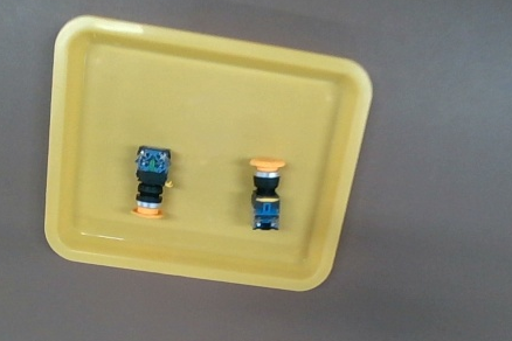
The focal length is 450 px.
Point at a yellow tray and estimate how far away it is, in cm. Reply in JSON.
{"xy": [216, 101], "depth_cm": 49.9}
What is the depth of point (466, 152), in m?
0.520
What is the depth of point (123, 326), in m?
0.572
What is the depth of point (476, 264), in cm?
55.9
